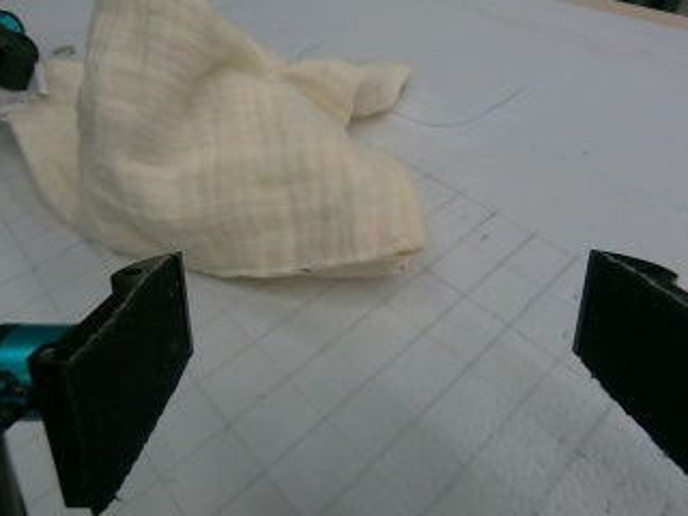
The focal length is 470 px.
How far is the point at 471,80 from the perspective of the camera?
0.30 meters

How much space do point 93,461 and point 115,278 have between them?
0.03m

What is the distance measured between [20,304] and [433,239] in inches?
6.72

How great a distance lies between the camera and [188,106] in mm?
182

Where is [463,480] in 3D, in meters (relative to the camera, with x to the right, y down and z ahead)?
(0.034, 0.063, 0.133)

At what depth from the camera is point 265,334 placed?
0.17m

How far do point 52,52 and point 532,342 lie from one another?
1.307 feet

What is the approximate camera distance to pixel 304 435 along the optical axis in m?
0.14

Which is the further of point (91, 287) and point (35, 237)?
point (35, 237)

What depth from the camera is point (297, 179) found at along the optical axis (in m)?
0.17

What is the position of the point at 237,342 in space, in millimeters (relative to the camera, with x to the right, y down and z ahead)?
(-38, 30, 167)

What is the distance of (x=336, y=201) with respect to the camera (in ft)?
0.56

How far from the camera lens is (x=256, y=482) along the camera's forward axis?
134 mm

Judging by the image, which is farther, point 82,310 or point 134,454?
point 82,310

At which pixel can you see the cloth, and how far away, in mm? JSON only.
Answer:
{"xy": [233, 162], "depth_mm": 176}

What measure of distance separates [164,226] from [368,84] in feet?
0.48

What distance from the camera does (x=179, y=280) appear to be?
0.318 feet
